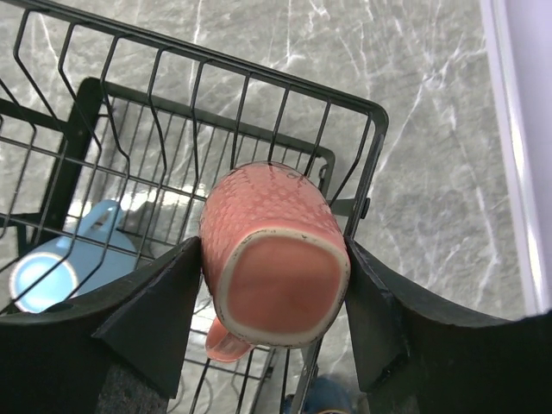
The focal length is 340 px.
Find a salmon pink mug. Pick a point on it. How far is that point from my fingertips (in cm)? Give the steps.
Where the fingertips would meet: pixel (270, 247), depth ≈ 14.9 cm
Salmon pink mug: pixel (272, 250), depth ≈ 11.2 cm
Forward = object depth - fingertip depth = 11.2 - 14.9 = -3.7 cm
Right of the fingertips ≈ 0.2 cm
Down from the fingertips ≈ -0.4 cm
Straight-line distance = √(forward² + right² + down²) = √((-3.7)² + 0.2² + (-0.4)²) = 3.7 cm
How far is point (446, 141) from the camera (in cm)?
43.1
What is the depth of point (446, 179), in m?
0.430
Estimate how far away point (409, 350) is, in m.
0.069
